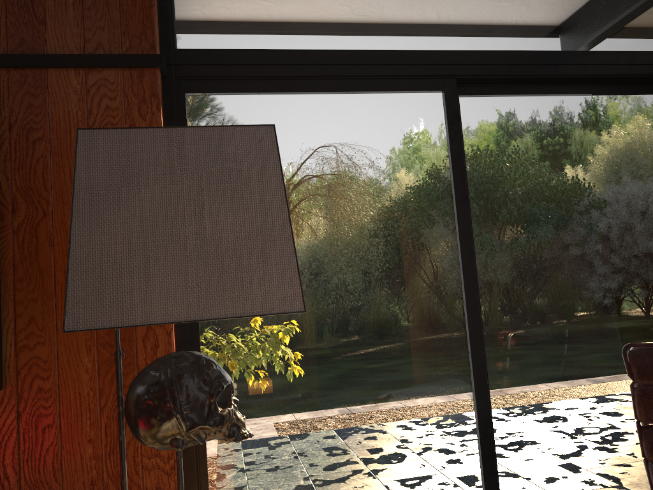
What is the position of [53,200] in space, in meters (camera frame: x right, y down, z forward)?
(-0.88, -0.14, 1.82)

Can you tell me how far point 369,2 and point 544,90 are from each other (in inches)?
31.7

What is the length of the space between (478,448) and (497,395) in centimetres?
22

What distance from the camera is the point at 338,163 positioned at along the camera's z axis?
6.87 feet

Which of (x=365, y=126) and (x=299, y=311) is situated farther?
(x=365, y=126)

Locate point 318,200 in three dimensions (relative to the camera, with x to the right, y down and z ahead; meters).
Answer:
(-0.03, -0.16, 2.07)

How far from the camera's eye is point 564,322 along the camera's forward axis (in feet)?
7.36

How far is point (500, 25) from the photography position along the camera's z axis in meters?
2.28

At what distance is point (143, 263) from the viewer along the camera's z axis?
0.76 meters

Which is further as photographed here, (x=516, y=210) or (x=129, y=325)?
(x=516, y=210)

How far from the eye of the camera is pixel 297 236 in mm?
2036

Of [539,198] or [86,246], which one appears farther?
[539,198]

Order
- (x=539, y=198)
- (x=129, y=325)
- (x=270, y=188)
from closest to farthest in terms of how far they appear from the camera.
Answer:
(x=129, y=325), (x=270, y=188), (x=539, y=198)

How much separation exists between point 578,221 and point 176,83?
1.65 metres

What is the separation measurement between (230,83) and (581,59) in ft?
4.68

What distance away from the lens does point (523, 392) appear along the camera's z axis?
2183 mm

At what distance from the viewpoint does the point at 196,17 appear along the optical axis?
6.73 feet

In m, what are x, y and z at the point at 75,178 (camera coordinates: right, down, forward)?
(-0.34, -0.09, 0.76)

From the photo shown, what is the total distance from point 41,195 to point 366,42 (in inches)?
50.5

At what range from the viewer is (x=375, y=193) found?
2.11 meters

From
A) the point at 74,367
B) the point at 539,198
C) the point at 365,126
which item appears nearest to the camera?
the point at 74,367

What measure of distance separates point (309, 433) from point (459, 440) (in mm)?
557

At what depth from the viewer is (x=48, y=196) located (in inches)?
71.6
